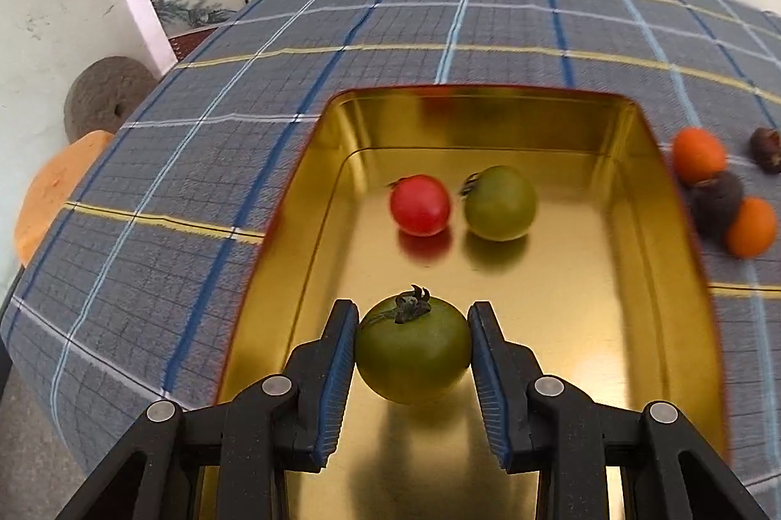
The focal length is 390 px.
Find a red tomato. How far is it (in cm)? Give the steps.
Position in the image: (420, 205)
Edges: (414, 175), (426, 237)
Size in pixels = √((426 - 414)² + (237 - 175)²) = 63 px
True size ≈ 3.1 cm
Distance = focal length × true size / size in pixels = 390 × 3.1 / 63 = 19.2 cm
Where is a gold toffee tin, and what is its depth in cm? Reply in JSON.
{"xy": [307, 186], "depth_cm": 18.9}
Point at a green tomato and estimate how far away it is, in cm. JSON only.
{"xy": [412, 350], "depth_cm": 9.9}
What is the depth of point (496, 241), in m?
0.186
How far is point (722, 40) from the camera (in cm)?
32.9
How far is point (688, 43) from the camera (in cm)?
32.1
